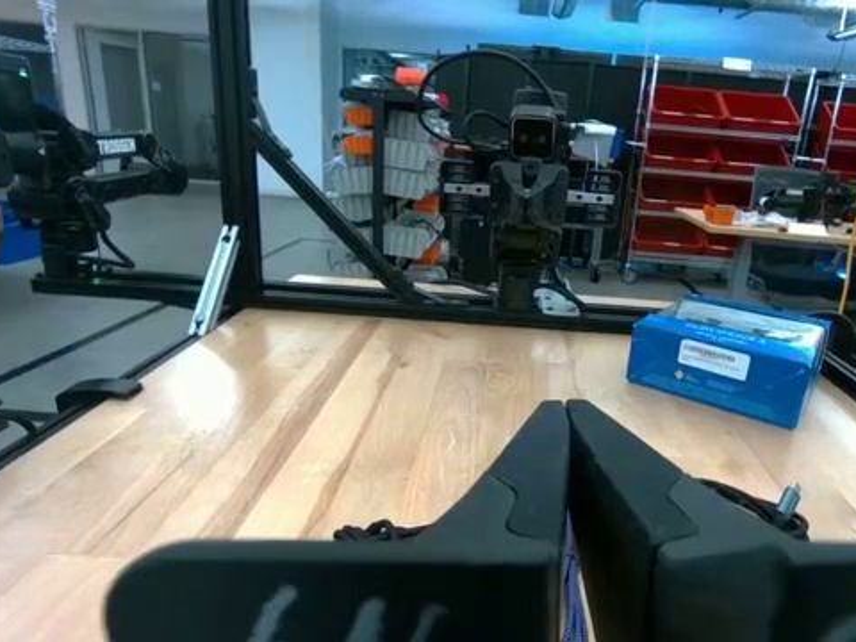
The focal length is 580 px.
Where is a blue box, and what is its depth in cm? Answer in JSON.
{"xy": [726, 353], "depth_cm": 53.8}
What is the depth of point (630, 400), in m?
0.558
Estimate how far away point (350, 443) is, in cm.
44.7
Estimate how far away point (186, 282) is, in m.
0.763
